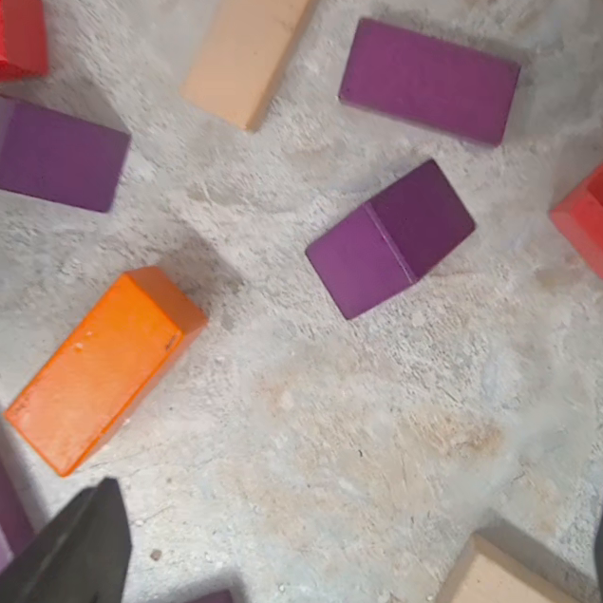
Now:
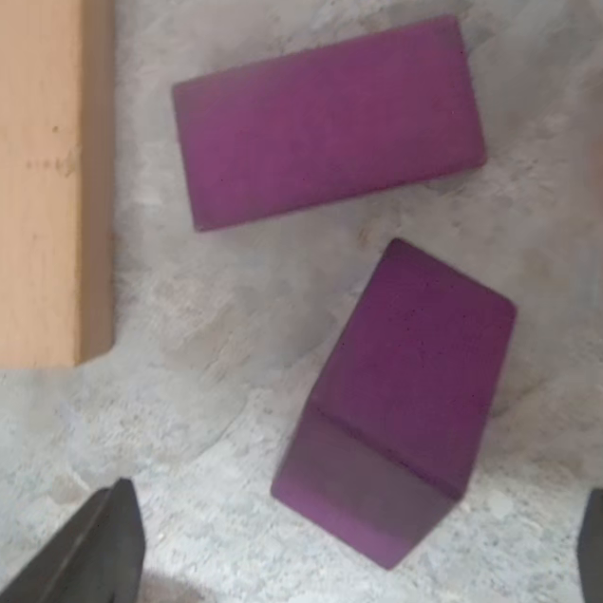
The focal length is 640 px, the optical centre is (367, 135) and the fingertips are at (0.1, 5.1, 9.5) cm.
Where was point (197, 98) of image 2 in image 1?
[369, 31]
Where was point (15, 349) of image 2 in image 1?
[216, 104]
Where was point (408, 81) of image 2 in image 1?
[480, 84]
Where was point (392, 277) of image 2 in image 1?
[420, 178]
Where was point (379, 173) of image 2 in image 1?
[441, 121]
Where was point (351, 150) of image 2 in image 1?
[434, 102]
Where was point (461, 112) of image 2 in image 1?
[498, 115]
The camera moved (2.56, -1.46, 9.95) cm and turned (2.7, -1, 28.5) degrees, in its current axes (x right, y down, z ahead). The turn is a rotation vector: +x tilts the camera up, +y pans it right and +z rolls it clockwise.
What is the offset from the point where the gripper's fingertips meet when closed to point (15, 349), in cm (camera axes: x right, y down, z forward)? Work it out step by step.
Match in image 1: (216, 104)
Lens distortion: small
With the camera's turn undone = (216, 104) rotated by (-2.7, 1, -28.5) degrees = (238, 206)
Disparity in x = 238 - 15 = 223 px
Pixels from centre = 238 - 367 = -129 px
Depth = (focal length × move right - pixels from centre × move ahead) / disparity = (640 × 2.56 - (-129) × 9.95) / 223 = (1638.4 - (-1283.55)) / 223 = 2921.95 / 223 = 13.1 cm
Right of the camera ≈ -7.2 cm
Down from the camera ≈ 4.1 cm
From the fingertips = (right, down, depth) - fingertips = (-7.2, 4.1, 13.1) - (0.1, 5.1, 9.5) = (-7.3, -1.0, 3.6) cm
Would the fingertips close on that exact spot? no
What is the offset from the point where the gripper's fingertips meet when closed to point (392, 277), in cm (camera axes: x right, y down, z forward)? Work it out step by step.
Match in image 1: (420, 178)
Lens distortion: small
With the camera's turn undone = (420, 178) rotated by (-2.7, 1, -28.5) degrees = (453, 174)
Disparity in y = 174 - 277 = -103 px
Pixels from centre = 174 - 135 = 39 px
Depth = (focal length × move down - pixels from centre × move ahead) / disparity = (640 × (-1.46) - 39 × 9.95) / (-103) = (-934.4 - 388.05) / (-103) = -1322.45 / (-103) = 12.8 cm
Right of the camera = (x - centre x) × depth / focal length = (392 - 367) × 12.8 / 640 = 0.5 cm
Down from the camera = (y - centre y) × depth / focal length = (277 - 135) × 12.8 / 640 = 2.8 cm
From the fingertips = (right, down, depth) - fingertips = (0.5, 2.8, 12.8) - (0.1, 5.1, 9.5) = (0.4, -2.3, 3.3) cm
Would the fingertips close on that exact spot? no
